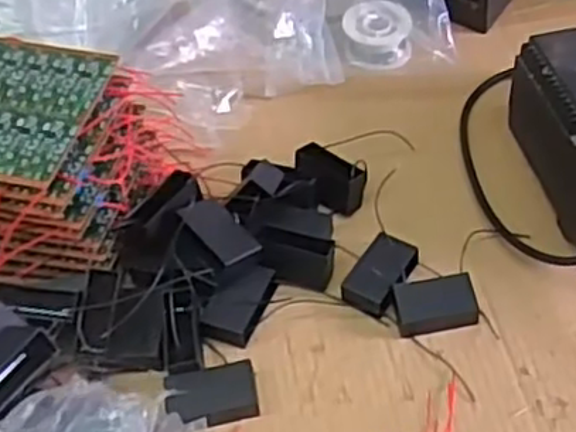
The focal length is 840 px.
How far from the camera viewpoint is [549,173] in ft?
1.770

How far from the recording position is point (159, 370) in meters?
0.493

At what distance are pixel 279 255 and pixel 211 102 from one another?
138mm

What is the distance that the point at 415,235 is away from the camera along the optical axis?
554 millimetres

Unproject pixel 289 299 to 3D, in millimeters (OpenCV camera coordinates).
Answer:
(4, 52, 535)

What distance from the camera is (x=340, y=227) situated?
0.567 metres

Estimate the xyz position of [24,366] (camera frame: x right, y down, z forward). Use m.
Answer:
(-0.133, 0.079, 0.475)

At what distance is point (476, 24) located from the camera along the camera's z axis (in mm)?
676

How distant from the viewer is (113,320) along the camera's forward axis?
0.498 metres

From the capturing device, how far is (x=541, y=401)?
1.536ft

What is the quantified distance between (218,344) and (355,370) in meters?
0.083

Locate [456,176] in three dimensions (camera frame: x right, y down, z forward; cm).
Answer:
(11.9, -2.8, 57.3)

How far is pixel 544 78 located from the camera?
1.728 ft

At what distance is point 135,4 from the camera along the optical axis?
60.1cm
